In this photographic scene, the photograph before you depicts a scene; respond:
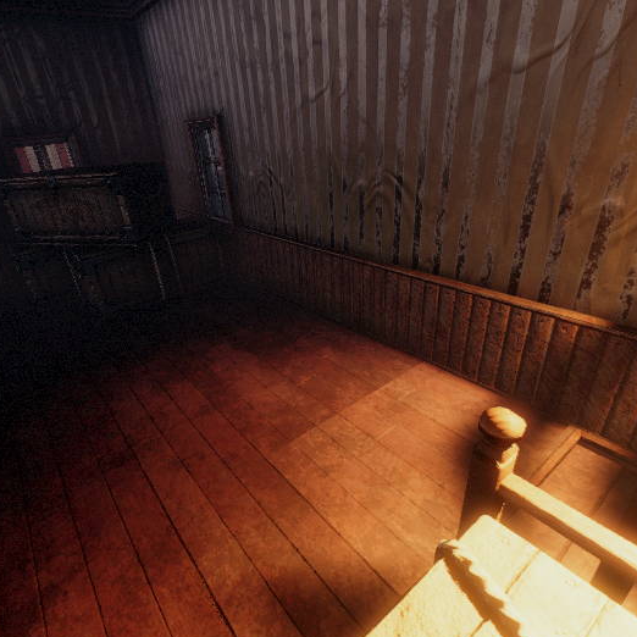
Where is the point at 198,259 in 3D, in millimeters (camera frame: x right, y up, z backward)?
(-1828, 878, -5868)

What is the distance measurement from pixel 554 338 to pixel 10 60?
7.64m

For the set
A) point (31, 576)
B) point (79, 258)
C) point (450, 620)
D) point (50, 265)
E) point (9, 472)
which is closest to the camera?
point (450, 620)

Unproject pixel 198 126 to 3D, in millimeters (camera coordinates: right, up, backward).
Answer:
(-1783, 2807, -5834)

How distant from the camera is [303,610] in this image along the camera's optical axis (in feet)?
6.14

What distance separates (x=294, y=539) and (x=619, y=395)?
7.52 feet

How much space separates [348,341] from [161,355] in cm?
207

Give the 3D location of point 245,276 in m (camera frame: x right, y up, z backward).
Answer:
(-1.17, 0.65, -6.23)

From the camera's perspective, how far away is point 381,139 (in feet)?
11.5

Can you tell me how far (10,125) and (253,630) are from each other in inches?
286

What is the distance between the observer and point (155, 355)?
13.9ft

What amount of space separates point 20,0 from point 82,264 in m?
3.87

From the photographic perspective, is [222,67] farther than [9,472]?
Yes

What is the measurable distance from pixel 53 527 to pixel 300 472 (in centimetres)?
163

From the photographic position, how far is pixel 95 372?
13.0 ft

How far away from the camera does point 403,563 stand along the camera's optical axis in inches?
81.9

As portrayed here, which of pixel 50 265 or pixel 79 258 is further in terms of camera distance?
pixel 50 265

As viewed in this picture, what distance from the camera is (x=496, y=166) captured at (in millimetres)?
2849

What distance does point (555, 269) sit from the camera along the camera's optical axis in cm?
275

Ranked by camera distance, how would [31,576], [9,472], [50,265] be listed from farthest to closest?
[50,265] > [9,472] > [31,576]

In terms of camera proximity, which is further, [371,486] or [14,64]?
[14,64]

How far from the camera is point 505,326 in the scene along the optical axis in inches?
122

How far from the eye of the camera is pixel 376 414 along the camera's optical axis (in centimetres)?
319
